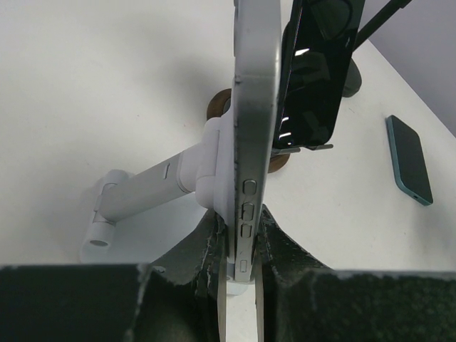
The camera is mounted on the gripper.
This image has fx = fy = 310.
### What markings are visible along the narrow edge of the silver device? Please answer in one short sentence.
The edge bears several small, elongated outlines that resemble buttons.

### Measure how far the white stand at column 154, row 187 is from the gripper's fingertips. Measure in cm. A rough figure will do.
4

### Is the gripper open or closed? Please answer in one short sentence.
The gripper is closed around an object.

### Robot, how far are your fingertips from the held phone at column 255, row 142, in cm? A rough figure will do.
9

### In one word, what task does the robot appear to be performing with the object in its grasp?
Placing

